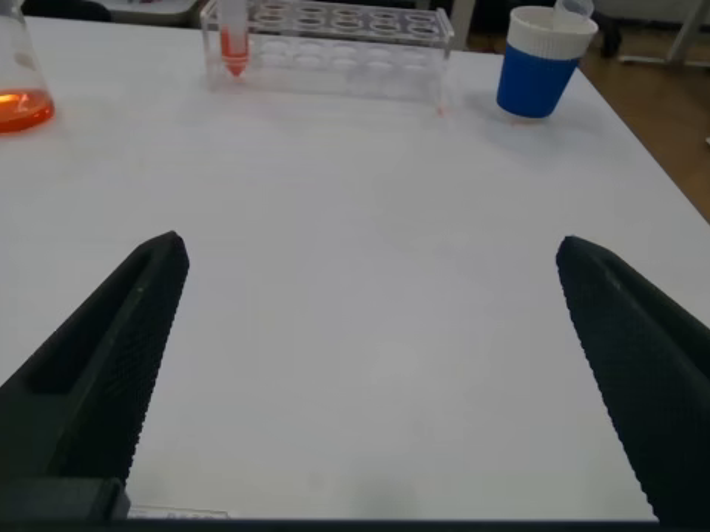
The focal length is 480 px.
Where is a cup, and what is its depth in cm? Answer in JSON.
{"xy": [549, 45], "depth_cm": 42.5}
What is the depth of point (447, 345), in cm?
28.0
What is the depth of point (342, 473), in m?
0.224
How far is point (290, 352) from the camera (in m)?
0.269
